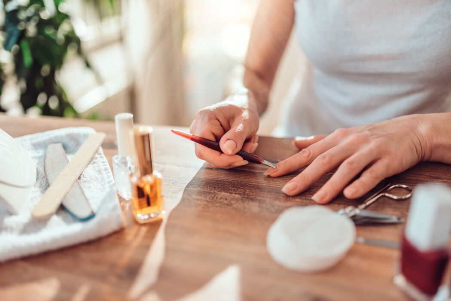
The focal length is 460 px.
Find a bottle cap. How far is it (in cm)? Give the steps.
Position in the image: (143, 150)
Opposite edges: (142, 126), (144, 174)
Span in pixels = √((144 - 142)² + (174 - 126)²) = 48 px
Physical span ≈ 4.0 cm
Depth = focal length · physical span / span in pixels = 460 · 4.0 / 48 = 38.3 cm
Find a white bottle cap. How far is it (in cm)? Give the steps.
Position in the image: (124, 133)
Opposite edges: (123, 113), (124, 156)
Span in pixels = √((124 - 123)² + (156 - 113)²) = 43 px
Physical span ≈ 3.8 cm
Depth = focal length · physical span / span in pixels = 460 · 3.8 / 43 = 40.7 cm
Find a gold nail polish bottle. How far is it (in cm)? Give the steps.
Position in the image: (145, 180)
Opposite edges: (141, 126), (149, 221)
Span in pixels = √((149 - 141)² + (221 - 126)²) = 95 px
Physical span ≈ 8.3 cm
Depth = focal length · physical span / span in pixels = 460 · 8.3 / 95 = 40.2 cm
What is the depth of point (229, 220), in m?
0.40
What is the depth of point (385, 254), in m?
0.36
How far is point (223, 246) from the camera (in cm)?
37.2
